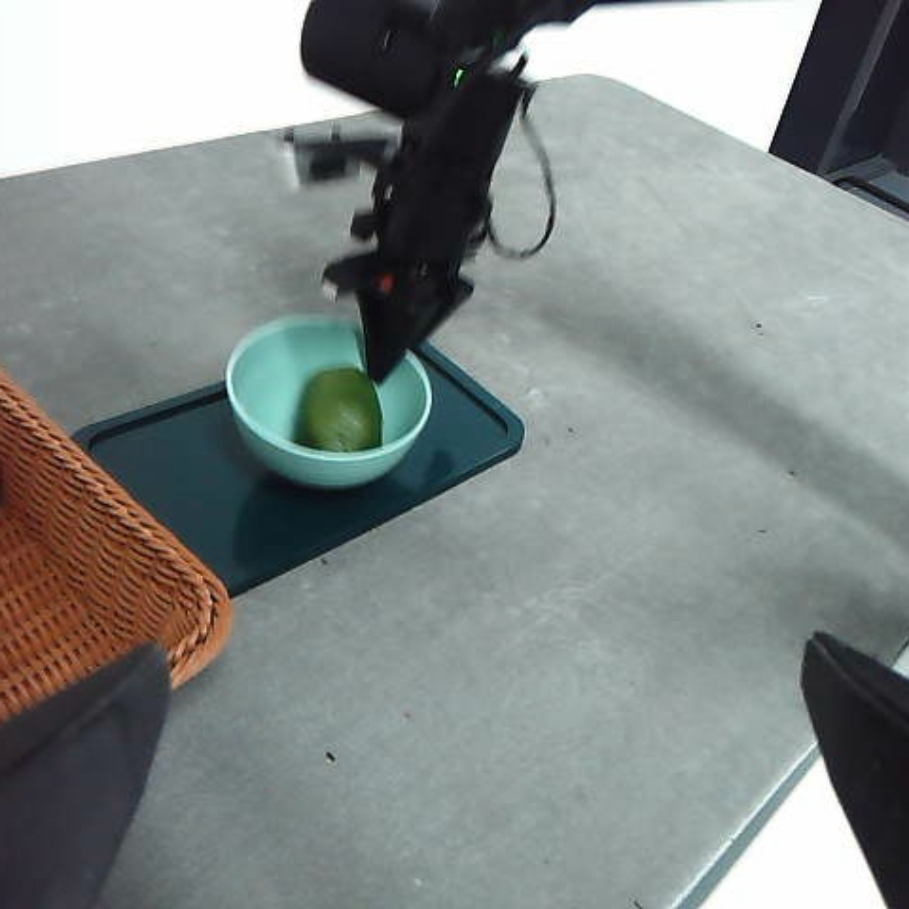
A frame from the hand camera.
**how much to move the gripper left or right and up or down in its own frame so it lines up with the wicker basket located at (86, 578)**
left by 21.0 cm, then down by 14.5 cm

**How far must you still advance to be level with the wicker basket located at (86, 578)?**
approx. 29.2 cm

